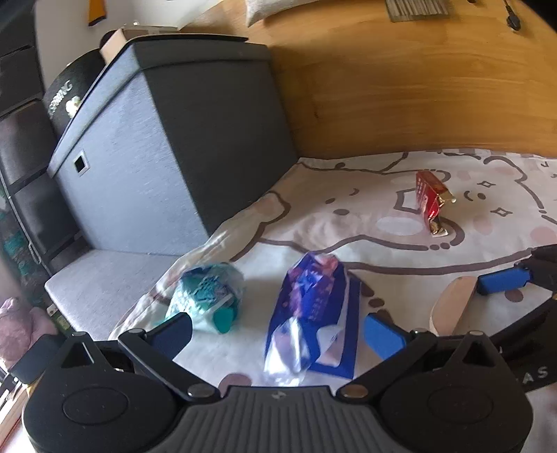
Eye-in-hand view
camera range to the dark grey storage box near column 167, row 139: 308 millimeters
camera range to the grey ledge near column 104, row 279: 478 millimeters
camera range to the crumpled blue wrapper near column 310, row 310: 172 millimeters
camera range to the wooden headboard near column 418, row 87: 399 millimeters
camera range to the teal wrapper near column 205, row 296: 213 millimeters
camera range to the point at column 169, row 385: 62 millimeters
